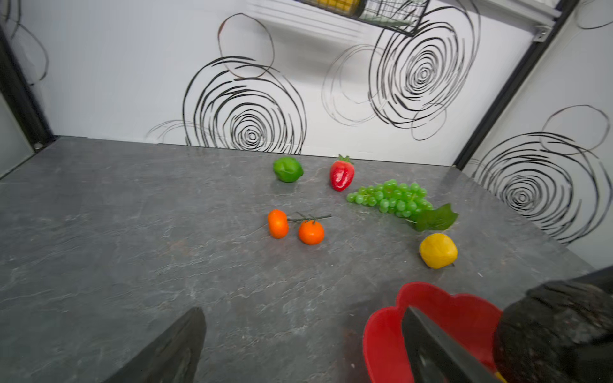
deeper object, the spot at [146, 234] vs the spot at [479, 335]:
the spot at [146, 234]
deeper object, the spot at [181, 63] vs the spot at [336, 131]:
the spot at [336, 131]
the spot at [295, 228] range from camera:
38 cm
depth of the spot at [149, 203]:
35 cm
